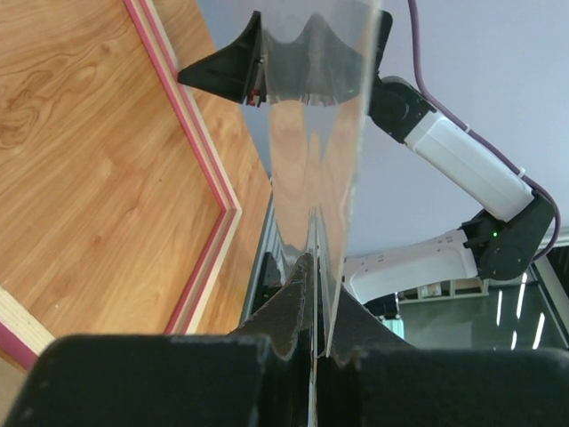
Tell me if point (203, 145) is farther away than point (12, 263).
Yep.
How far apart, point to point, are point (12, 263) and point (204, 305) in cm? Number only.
22.5
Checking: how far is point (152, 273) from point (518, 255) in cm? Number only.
44.4
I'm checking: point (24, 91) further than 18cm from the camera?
Yep.
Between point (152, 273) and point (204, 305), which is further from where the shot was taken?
point (204, 305)
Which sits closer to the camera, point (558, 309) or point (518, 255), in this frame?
point (518, 255)
